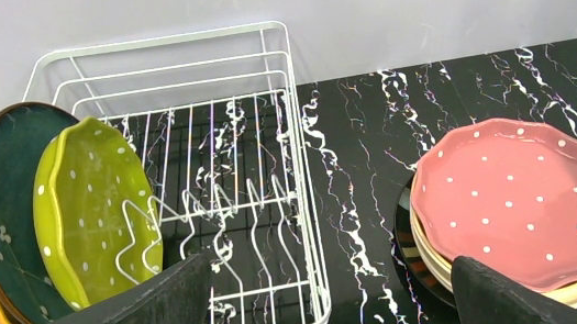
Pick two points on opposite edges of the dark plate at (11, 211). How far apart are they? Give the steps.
True size: about 17.9 cm
Edges: (27, 321), (31, 102)
Size in pixels = sqrt((31 - 27)^2 + (321 - 102)^2) = 219 px
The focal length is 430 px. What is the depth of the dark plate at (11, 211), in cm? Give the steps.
Depth = focal length * true size / size in pixels = 430 * 17.9 / 219 = 35.1 cm
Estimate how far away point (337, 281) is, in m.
0.47
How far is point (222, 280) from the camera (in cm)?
47.3
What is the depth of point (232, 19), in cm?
53.8
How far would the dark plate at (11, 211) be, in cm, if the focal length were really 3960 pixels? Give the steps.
Depth = focal length * true size / size in pixels = 3960 * 17.9 / 219 = 323.7 cm
